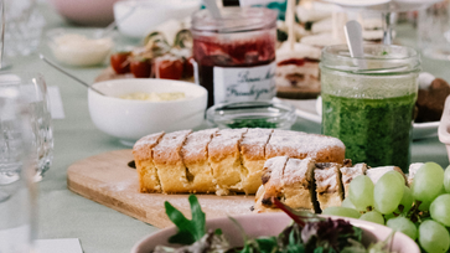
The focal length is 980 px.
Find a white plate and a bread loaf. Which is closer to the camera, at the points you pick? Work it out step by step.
White plate: pixel (314, 115), depth: about 95.1 cm
Bread loaf: pixel (222, 159), depth: about 78.2 cm
Comparison: 78.2 < 95.1
Closer: bread loaf
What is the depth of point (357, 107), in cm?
79.8
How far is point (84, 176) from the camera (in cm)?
81.1
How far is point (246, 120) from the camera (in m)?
0.898
